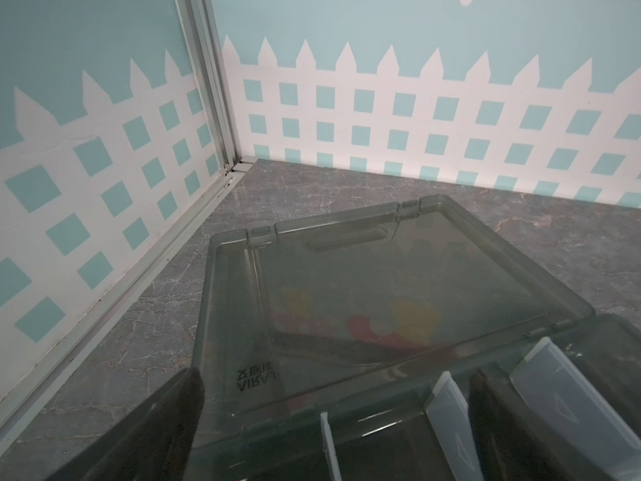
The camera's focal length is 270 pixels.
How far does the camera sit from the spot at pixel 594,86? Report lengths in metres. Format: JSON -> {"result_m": 0.322}
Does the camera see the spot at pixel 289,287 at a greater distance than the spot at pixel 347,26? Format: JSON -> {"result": false}
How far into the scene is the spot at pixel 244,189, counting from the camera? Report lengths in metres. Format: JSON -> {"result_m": 0.395}
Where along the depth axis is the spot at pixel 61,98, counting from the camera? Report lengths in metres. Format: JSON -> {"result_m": 0.254}
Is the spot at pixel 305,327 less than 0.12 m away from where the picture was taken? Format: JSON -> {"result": false}
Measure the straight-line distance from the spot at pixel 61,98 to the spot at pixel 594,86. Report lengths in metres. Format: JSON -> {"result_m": 0.597}
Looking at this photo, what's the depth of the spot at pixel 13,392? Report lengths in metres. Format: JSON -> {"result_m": 0.241}
